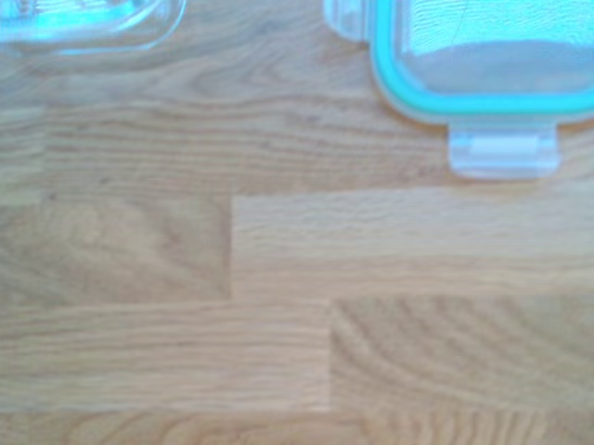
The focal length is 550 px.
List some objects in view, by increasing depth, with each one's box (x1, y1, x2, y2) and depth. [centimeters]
- clear plastic container lid: [325, 0, 594, 179]; 27.3 cm
- clear glass container: [0, 0, 186, 55]; 30.0 cm

